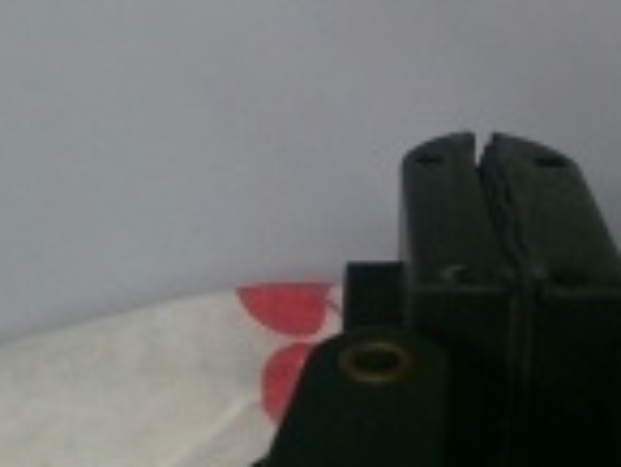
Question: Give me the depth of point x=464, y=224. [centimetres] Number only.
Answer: 8.5

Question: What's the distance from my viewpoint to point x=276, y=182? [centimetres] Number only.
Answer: 14.0

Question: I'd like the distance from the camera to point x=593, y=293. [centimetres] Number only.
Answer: 7.4

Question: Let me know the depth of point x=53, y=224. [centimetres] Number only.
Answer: 14.4

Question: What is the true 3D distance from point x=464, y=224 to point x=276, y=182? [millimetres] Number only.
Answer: 59

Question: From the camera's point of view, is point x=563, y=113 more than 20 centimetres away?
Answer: no

